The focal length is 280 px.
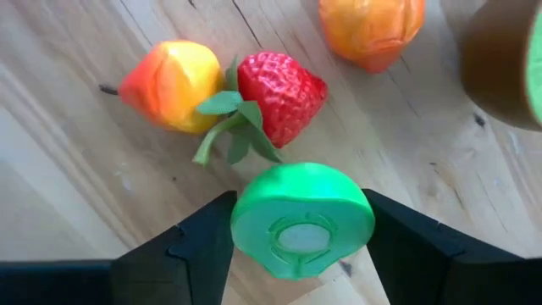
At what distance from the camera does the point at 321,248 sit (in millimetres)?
95

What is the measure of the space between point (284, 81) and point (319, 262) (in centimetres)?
6.5

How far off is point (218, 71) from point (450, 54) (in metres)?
0.09

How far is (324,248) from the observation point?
3.74 inches

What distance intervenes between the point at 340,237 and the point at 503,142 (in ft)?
0.30

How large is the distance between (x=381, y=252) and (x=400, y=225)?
0.052 feet

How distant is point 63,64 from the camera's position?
0.10 m

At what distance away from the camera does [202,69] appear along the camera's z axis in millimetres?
84

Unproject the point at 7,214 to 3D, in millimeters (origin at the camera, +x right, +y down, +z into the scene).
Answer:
(-119, 27, 119)

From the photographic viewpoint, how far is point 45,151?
0.11 m

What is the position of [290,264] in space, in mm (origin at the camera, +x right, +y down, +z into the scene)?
(5, 41, 99)

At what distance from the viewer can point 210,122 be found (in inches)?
3.41

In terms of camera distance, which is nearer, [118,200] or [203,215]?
[203,215]

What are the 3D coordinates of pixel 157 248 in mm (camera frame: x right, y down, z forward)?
(-26, 21, 61)

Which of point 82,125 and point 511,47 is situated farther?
point 82,125

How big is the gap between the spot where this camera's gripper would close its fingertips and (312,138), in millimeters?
26

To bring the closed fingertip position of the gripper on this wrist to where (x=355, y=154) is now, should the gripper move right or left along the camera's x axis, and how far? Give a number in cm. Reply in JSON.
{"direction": "right", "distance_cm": 2.4}

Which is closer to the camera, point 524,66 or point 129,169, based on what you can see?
point 524,66

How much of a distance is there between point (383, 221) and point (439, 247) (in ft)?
0.08

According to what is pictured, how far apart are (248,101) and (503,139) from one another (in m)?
0.12

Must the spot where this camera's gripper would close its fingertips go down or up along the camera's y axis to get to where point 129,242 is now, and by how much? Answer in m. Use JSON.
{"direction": "down", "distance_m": 0.024}

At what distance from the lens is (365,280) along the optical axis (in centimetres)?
14.0

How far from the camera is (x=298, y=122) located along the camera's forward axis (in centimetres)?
8.7

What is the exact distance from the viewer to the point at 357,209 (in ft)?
0.28

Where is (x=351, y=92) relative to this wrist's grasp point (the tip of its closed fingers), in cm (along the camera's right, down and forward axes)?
(2.0, -4.3, 0.2)
